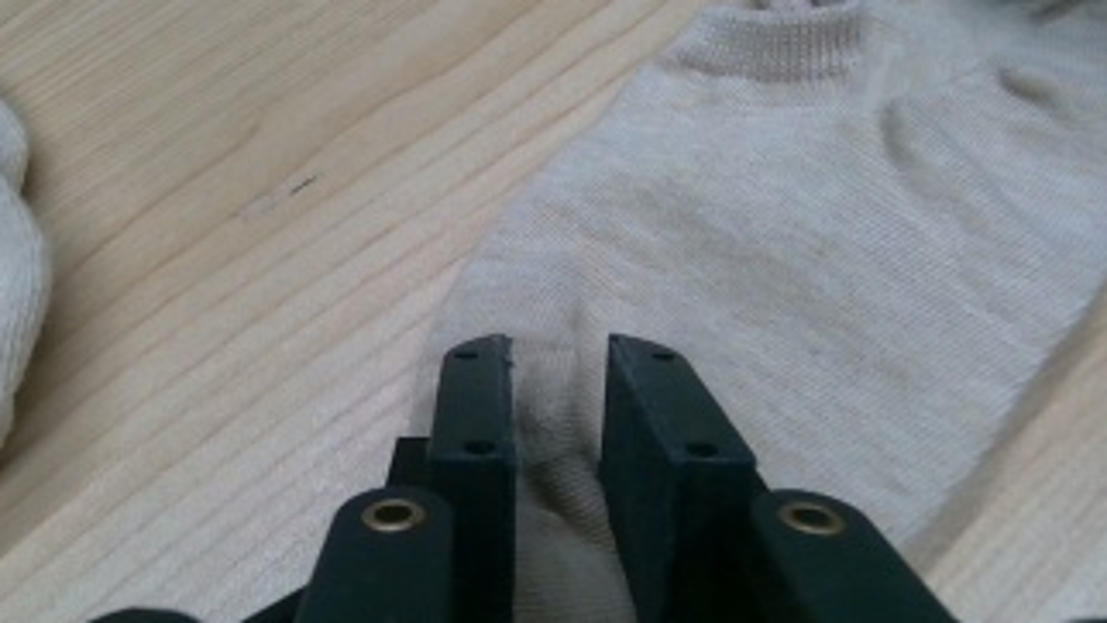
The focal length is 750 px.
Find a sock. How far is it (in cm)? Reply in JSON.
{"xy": [840, 201], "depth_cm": 11.2}
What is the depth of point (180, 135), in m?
0.159
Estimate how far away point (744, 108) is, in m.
0.133
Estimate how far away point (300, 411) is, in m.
0.123
